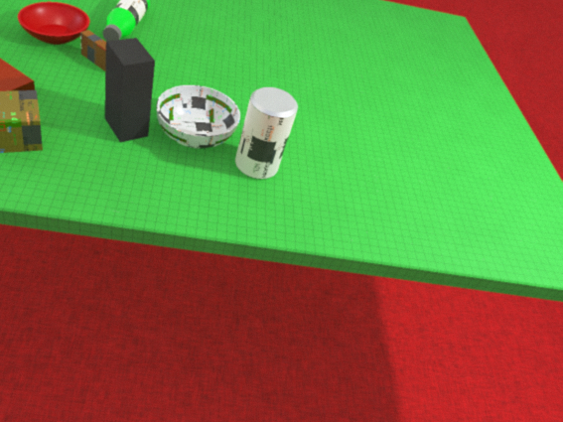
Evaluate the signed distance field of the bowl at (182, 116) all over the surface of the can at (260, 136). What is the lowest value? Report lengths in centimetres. 1.6 cm
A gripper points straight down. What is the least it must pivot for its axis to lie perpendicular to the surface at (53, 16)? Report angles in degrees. 45 deg
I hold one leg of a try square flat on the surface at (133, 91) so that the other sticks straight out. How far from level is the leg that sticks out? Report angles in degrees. 0 deg
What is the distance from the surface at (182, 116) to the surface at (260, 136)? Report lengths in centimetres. 17.5 cm
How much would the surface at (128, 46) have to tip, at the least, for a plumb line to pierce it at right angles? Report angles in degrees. 0 deg
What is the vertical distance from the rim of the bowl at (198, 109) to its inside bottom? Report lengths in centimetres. 3.9 cm
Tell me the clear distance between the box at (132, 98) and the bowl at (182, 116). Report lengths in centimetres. 1.1 cm
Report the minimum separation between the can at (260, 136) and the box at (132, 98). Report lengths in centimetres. 13.6 cm
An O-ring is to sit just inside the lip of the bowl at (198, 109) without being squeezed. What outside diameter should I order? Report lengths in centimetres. 12.4 cm
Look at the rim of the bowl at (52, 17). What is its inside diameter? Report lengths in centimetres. 10.9 cm
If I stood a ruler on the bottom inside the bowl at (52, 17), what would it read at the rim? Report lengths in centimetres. 2.9 cm
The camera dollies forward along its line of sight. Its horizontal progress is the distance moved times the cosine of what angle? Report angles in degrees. 44 deg
